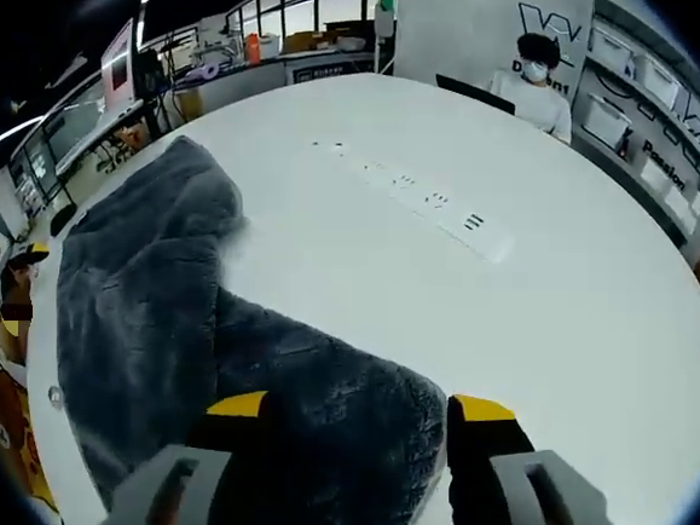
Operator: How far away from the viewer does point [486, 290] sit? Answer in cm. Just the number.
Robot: 17.5
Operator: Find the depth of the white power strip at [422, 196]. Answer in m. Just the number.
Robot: 0.248
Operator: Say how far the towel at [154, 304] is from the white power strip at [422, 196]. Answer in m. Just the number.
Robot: 0.251
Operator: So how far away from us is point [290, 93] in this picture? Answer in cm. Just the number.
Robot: 56.9
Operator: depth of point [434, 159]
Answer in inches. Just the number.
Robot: 11.9
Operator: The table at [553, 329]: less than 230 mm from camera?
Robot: yep
